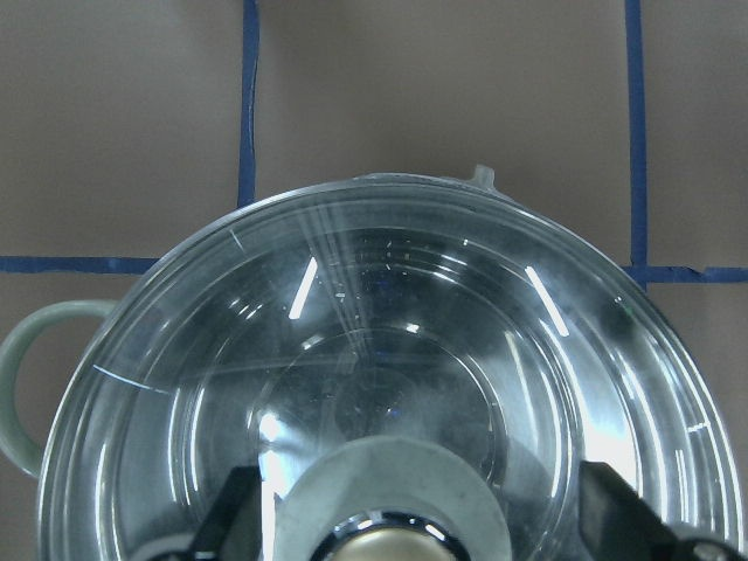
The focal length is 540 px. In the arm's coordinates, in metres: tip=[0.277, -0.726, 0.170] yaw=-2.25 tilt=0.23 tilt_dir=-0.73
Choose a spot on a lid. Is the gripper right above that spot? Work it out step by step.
Lid: at (409, 309)
Where the gripper would land: (416, 476)
Error right in the picture ≈ 0.007 m
Error up in the picture ≈ 0.055 m
Picture right, in the arm's axes = (cos(yaw), sin(yaw)) = (cos(-2.25), sin(-2.25)) = (-0.628, -0.778)
Picture up, in the arm's axes = (-sin(yaw), cos(yaw)) = (0.778, -0.628)
Move = error right × picture right + error up × picture up = 0.007 × (-0.628, -0.778) + 0.055 × (0.778, -0.628) = (0.038, -0.040) m
Target = tip + move = (0.277, -0.726) + (0.038, -0.040) = (0.315, -0.766) m
Length of the move = √(0.038² + (-0.040)²) = 0.055 m
Lined up (within 0.02 m)? 0.055 ≥ 0.02, so no
